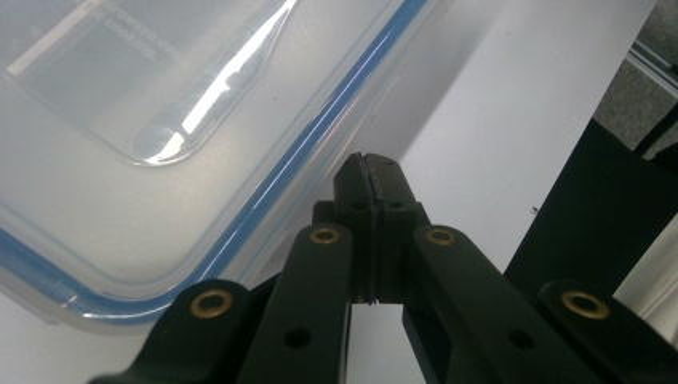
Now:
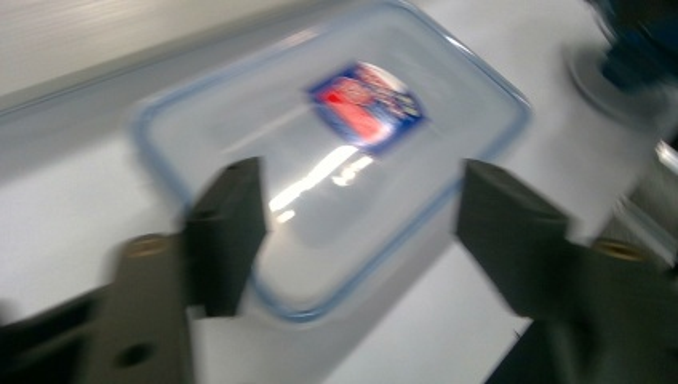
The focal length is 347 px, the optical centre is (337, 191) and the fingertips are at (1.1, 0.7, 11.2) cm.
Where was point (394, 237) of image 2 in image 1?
[318, 108]
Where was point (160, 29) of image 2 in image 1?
out of view
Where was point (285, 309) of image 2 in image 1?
[103, 305]
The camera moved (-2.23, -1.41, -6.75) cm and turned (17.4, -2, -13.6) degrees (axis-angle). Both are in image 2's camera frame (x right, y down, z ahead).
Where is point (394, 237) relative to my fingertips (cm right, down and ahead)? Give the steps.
Same point in image 1: (318, 108)
Lens distortion: small
With the camera's turn undone = (318, 108) rotated by (-17.4, 2, 13.6) degrees = (338, 213)
Disparity in x = 338 - 394 = -56 px
Pixels from centre = 338 - 337 = 1 px
Depth = (focal length · move right - pixels from centre · move ahead) / disparity = (347 · (-2.23) - 1 · (-6.75)) / (-56) = (-773.81 - (-6.75)) / (-56) = -767.06 / (-56) = 13.7 cm
Right of the camera = (x - centre x) · depth / focal length = (394 - 337) · 13.7 / 347 = 2.3 cm
Down from the camera = (y - centre y) · depth / focal length = (237 - 191) · 13.7 / 347 = 1.8 cm
Offset = (right, down, depth) - fingertips = (2.3, 1.8, 13.7) - (1.1, 0.7, 11.2) = (1.2, 1.1, 2.5) cm
Would the fingertips close on that exact spot? no
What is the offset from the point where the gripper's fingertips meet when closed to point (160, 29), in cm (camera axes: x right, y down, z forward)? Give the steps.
Same point in image 1: out of view, so can't triangulate
Depth ≈ 24.2 cm
Right of the camera = (x - centre x) · depth / focal length = (160 - 337) · 24.2 / 347 = -12.3 cm
Down from the camera = (y - centre y) · depth / focal length = (29 - 191) · 24.2 / 347 = -11.3 cm
Offset = (right, down, depth) - fingertips = (-12.3, -11.3, 24.2) - (1.1, 0.7, 11.2) = (-13.4, -12.0, 13.0) cm
Would the fingertips close on that exact spot? no
